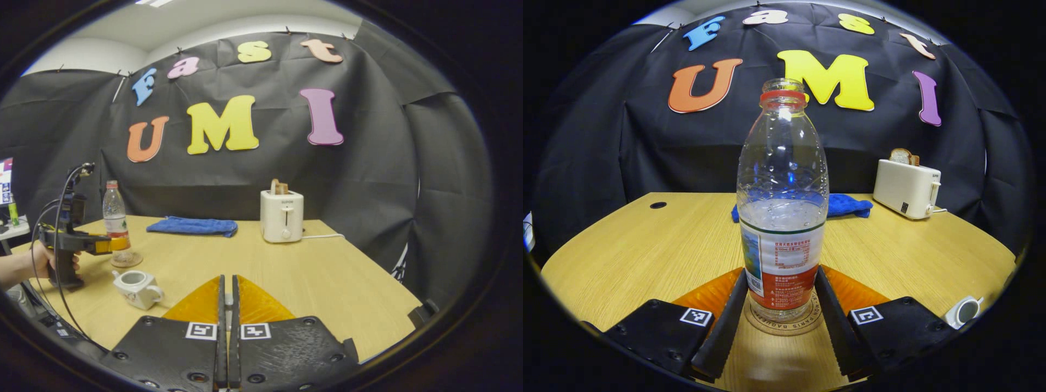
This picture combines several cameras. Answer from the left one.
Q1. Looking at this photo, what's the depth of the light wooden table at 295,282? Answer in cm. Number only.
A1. 29.6

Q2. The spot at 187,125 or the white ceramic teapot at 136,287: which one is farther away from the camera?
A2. spot at 187,125

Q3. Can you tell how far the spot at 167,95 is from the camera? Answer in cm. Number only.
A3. 76.5

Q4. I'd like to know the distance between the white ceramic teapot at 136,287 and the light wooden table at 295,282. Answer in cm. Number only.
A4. 28.0

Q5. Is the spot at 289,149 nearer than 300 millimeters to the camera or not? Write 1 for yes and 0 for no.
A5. 0

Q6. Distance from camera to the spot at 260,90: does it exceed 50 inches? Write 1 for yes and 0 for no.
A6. 0

